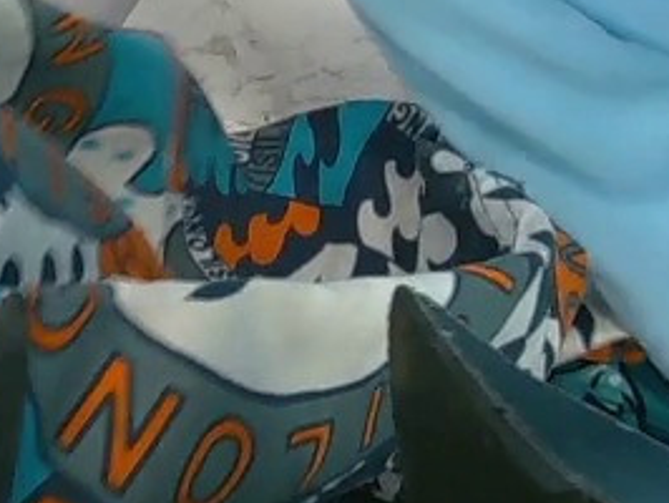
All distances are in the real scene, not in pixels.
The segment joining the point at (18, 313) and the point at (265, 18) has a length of 0.46 metres.
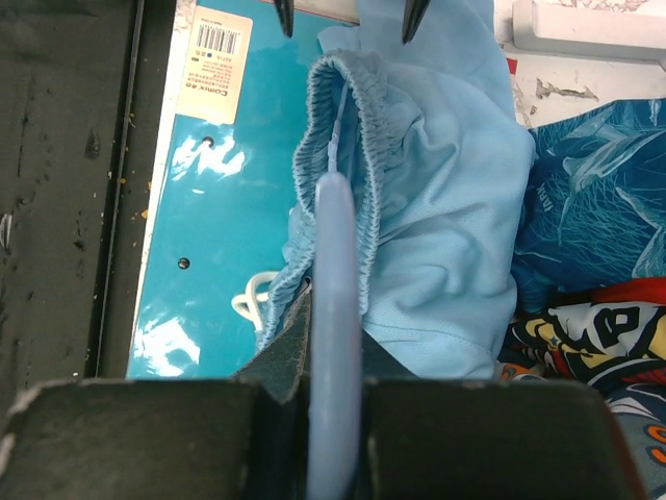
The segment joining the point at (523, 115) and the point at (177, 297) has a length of 0.32 metres.
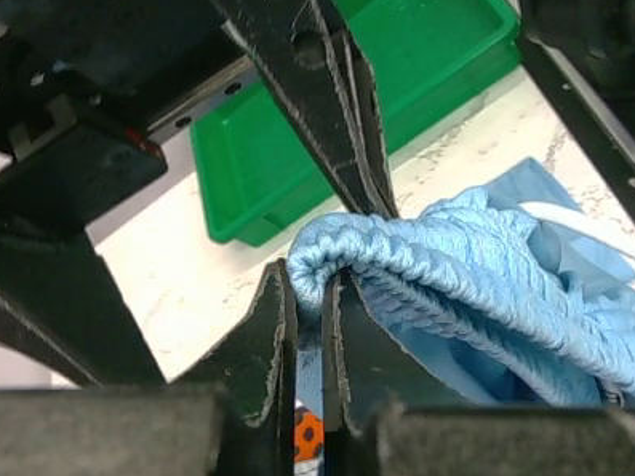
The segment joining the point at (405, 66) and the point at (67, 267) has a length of 0.56 metres.
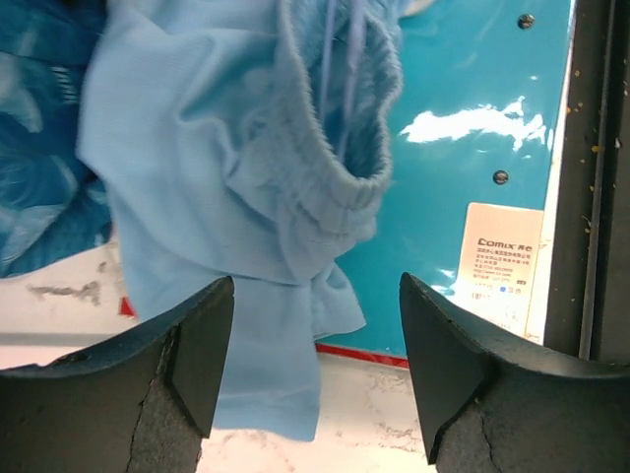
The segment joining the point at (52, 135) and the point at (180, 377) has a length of 0.15 metres.
